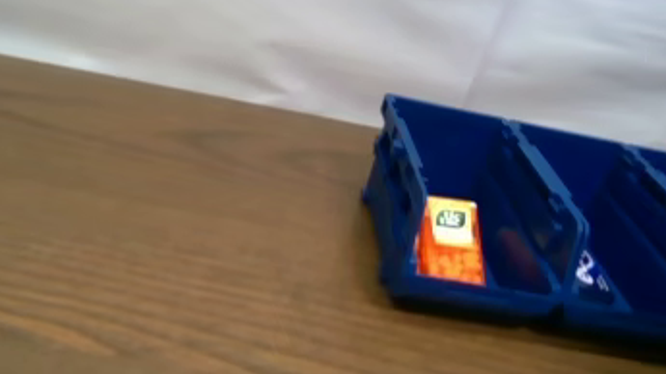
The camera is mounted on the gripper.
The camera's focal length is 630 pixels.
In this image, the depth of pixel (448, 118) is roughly 48.5 cm.
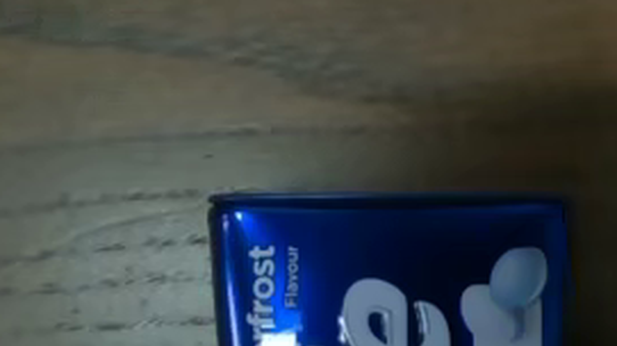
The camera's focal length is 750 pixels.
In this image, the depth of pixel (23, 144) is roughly 10.7 cm.
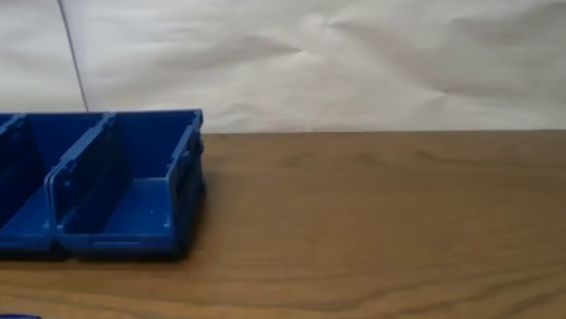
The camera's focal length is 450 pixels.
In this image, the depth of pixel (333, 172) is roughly 52.8 cm.
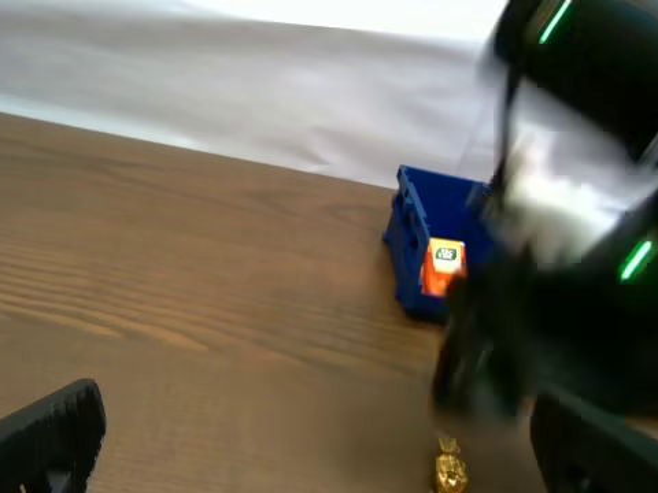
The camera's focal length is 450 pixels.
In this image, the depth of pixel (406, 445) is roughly 28.6 cm.
